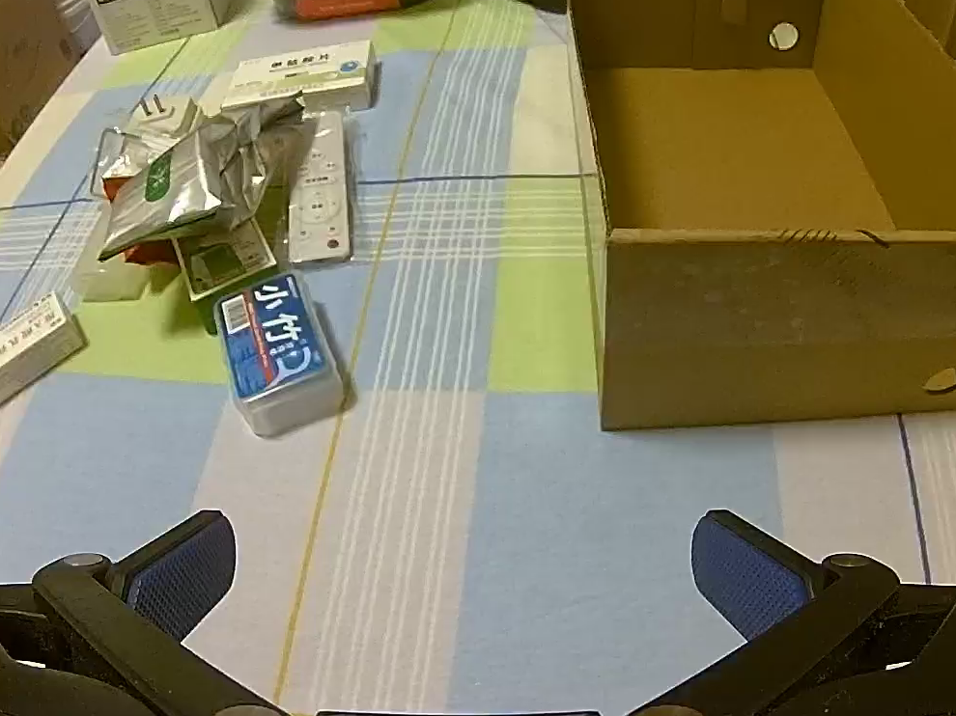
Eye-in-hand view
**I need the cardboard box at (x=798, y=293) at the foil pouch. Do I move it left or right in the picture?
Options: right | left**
left

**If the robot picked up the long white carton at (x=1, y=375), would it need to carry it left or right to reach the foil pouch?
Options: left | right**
right

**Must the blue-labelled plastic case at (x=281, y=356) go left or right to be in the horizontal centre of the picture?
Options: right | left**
right

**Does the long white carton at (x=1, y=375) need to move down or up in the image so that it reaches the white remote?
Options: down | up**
up

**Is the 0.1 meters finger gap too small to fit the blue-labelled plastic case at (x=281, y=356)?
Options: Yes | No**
No

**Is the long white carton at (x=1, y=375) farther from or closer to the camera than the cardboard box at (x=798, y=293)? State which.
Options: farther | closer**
farther

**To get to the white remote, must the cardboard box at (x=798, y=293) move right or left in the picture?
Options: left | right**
left

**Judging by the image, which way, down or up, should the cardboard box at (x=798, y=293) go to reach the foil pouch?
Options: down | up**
up

